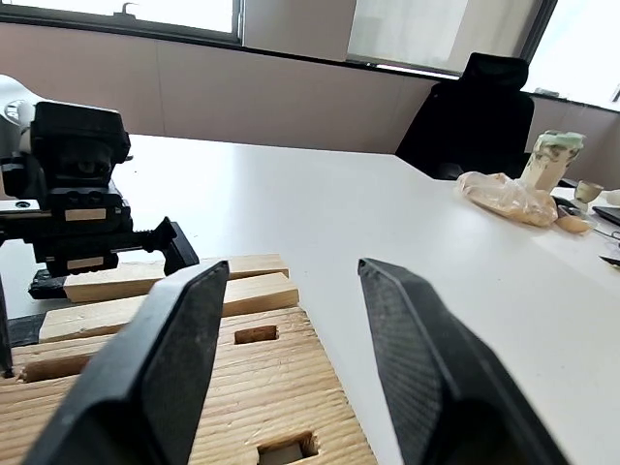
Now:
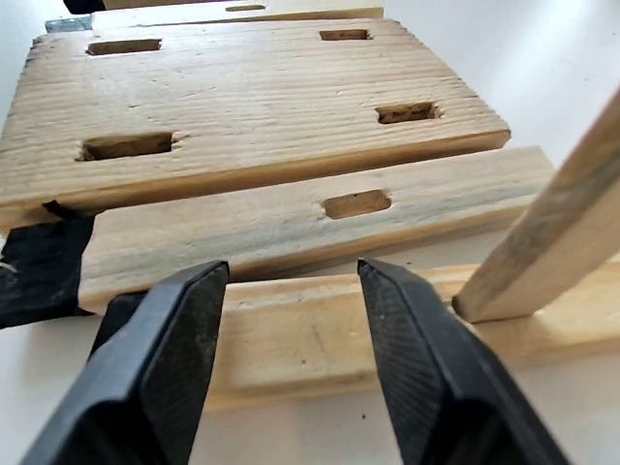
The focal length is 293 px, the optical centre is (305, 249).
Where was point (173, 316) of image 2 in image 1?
on the gripper
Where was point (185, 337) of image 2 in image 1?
on the gripper
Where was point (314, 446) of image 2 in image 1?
out of view
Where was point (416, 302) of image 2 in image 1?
on the gripper
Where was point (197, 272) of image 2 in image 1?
on the gripper
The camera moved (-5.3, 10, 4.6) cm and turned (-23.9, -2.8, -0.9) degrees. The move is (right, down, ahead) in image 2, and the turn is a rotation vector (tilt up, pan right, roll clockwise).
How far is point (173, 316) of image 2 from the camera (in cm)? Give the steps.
Match in image 1: it moves with the camera, so can't triangulate
Estimated depth ≈ 6.2 cm
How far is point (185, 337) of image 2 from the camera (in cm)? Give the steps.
Match in image 1: it moves with the camera, so can't triangulate
Estimated depth ≈ 6.5 cm
